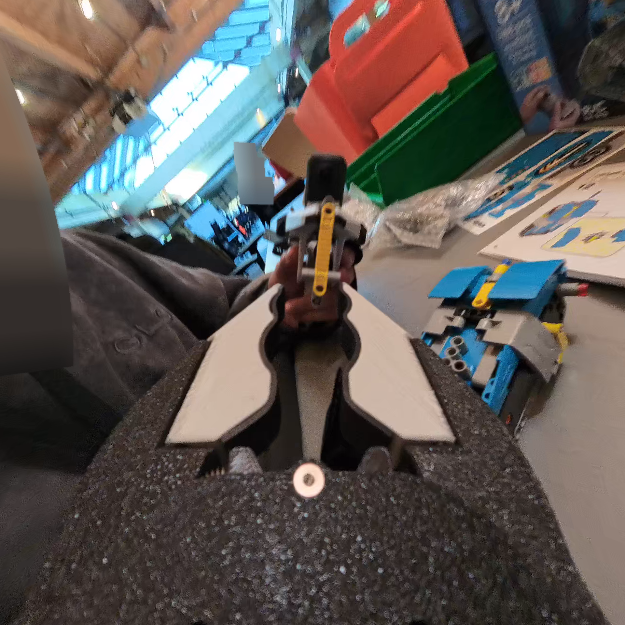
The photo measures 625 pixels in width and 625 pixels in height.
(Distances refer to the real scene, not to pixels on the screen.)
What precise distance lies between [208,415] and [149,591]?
3.3 cm

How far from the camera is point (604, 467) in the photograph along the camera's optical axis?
4.76 inches

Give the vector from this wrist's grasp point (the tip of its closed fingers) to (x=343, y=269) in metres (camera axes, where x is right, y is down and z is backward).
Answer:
(0.032, -0.027, -0.106)

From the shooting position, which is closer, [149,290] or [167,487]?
[167,487]

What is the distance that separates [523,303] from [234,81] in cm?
667.8

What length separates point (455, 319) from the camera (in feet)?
0.561

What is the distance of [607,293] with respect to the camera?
0.563ft

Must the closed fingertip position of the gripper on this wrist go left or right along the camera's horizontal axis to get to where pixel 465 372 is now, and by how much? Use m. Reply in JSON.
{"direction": "right", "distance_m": 0.084}

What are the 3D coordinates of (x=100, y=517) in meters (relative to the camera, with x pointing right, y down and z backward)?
(-0.040, 0.039, -0.050)

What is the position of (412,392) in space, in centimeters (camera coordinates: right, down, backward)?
(2.8, 2.3, -7.4)

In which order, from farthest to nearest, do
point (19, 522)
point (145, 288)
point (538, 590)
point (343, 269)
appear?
1. point (145, 288)
2. point (343, 269)
3. point (19, 522)
4. point (538, 590)

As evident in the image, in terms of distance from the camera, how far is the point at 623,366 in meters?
0.141

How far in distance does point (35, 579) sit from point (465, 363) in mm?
265

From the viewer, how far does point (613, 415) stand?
131 mm

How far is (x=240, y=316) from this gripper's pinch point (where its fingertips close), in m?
0.057

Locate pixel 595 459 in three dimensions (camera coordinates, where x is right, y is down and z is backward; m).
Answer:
(0.134, 0.070, -0.124)

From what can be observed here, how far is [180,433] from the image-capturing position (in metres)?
0.064

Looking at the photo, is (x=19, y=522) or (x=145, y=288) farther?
(x=145, y=288)

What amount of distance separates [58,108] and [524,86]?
213.80 inches

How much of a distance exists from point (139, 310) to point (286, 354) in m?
0.181

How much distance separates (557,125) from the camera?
0.342 metres

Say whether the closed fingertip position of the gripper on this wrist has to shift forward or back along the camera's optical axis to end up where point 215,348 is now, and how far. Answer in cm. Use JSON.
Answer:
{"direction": "back", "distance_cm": 6.3}

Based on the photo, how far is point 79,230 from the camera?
12.84 inches

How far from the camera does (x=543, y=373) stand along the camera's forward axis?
0.461ft

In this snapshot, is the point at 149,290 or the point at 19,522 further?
the point at 149,290

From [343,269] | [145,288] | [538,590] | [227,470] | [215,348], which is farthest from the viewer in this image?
[145,288]

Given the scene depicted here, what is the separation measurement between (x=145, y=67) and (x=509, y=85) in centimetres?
517.7
